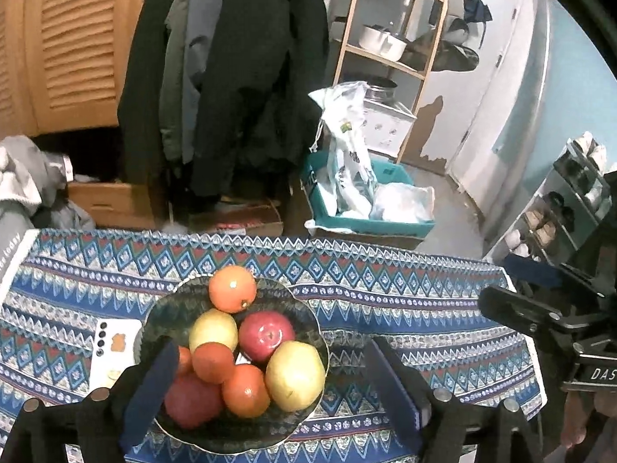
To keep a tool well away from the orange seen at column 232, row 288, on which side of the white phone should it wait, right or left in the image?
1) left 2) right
1
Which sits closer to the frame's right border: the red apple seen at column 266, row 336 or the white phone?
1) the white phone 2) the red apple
2
